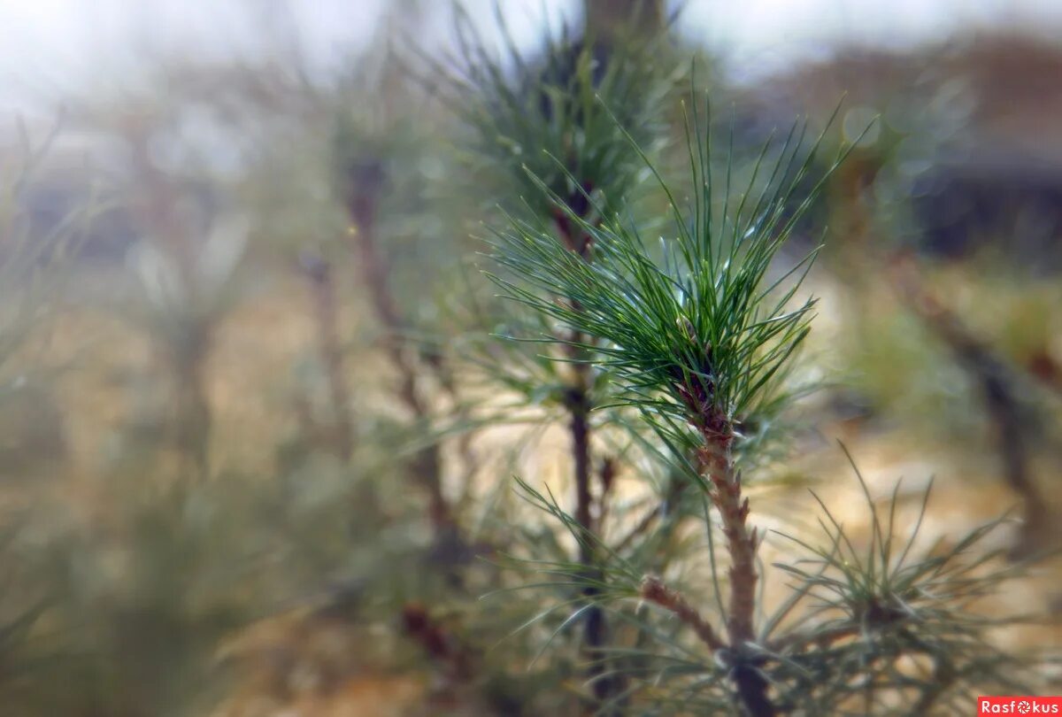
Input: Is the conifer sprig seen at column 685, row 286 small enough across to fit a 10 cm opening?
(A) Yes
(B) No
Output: B
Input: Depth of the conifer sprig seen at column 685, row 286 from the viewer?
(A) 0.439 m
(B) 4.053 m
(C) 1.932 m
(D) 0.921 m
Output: A
